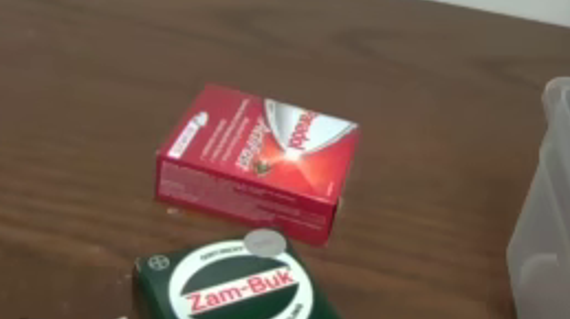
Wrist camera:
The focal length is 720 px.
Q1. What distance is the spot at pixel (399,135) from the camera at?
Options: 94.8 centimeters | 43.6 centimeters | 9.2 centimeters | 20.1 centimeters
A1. 43.6 centimeters

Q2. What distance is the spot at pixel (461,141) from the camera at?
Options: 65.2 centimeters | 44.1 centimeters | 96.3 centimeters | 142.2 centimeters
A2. 44.1 centimeters

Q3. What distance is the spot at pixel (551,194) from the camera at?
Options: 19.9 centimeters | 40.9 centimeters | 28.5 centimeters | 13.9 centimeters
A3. 28.5 centimeters

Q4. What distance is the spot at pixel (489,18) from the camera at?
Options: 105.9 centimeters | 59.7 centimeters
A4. 59.7 centimeters

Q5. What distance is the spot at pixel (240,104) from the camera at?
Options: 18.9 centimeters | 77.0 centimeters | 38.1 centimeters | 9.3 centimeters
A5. 38.1 centimeters

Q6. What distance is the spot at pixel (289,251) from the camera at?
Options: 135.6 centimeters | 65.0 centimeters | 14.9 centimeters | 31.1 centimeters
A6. 31.1 centimeters

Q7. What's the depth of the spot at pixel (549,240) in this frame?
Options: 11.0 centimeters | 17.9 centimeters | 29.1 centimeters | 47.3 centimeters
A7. 29.1 centimeters

